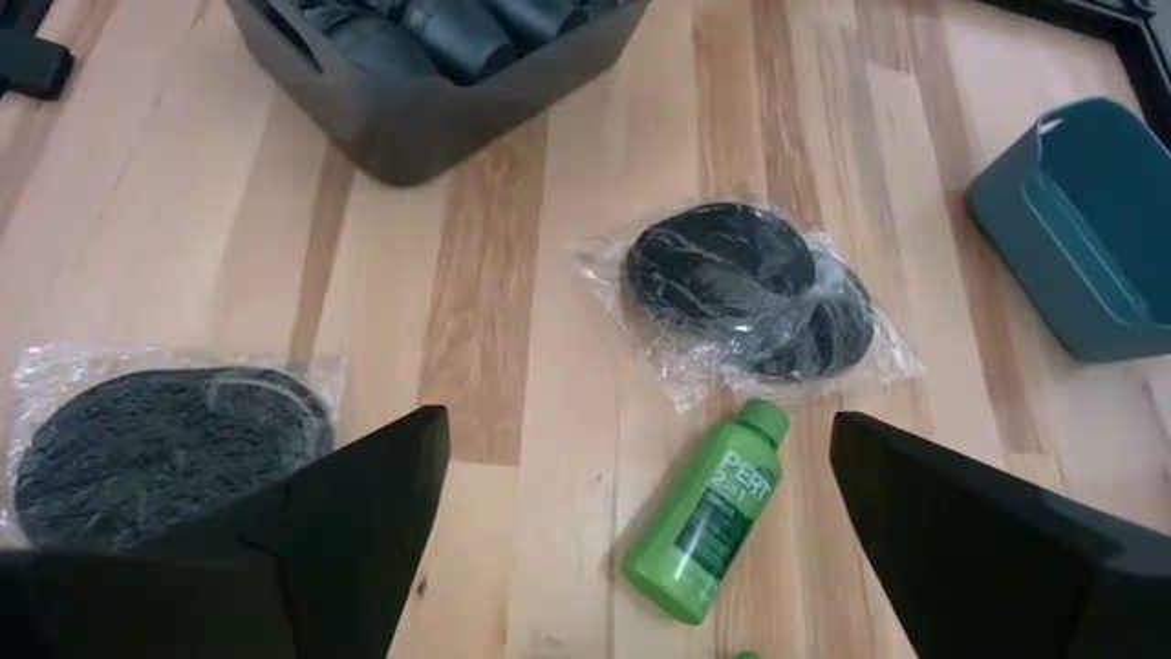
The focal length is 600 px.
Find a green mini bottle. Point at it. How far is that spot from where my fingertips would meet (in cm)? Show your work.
Where the fingertips would meet: pixel (642, 435), depth ≈ 10.9 cm
Green mini bottle: pixel (681, 557), depth ≈ 23.1 cm
Ahead = object depth - fingertip depth = 23.1 - 10.9 = 12.2 cm
Right of the fingertips ≈ 2.7 cm
Down from the fingertips ≈ 6.8 cm
Distance = √(ahead² + right² + down²) = √(12.2² + 2.7² + 6.8²) = 14.2 cm
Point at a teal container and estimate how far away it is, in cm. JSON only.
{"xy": [1071, 194], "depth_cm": 40.3}
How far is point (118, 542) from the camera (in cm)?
19.7
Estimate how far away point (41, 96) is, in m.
0.25
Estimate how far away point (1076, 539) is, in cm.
6.2
